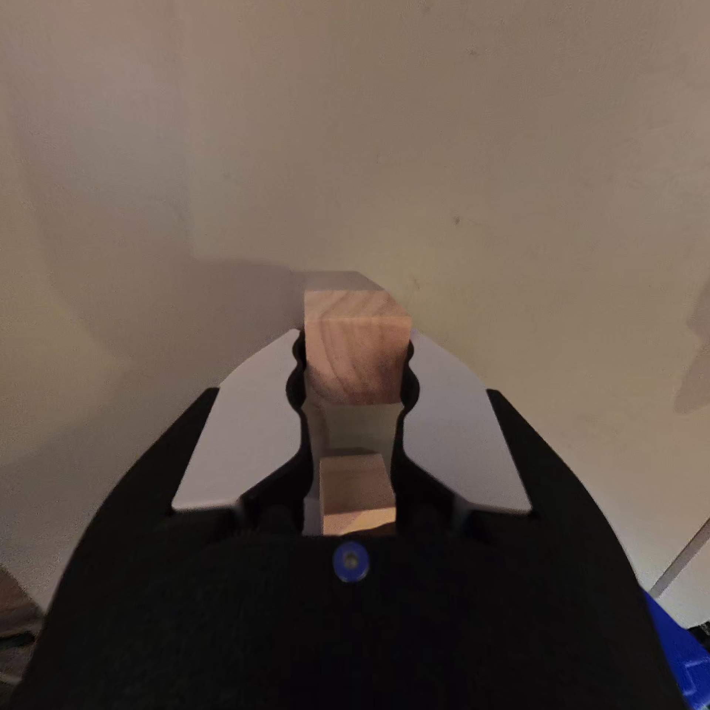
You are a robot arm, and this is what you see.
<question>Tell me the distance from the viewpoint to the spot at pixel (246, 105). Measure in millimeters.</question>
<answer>105mm.</answer>
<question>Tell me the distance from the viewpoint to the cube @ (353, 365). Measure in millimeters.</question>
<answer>114mm.</answer>
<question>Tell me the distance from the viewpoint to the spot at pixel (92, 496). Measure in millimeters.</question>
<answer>170mm.</answer>
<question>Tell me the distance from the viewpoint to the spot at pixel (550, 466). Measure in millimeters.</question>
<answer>69mm.</answer>
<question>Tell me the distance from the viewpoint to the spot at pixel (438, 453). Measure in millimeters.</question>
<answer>72mm.</answer>
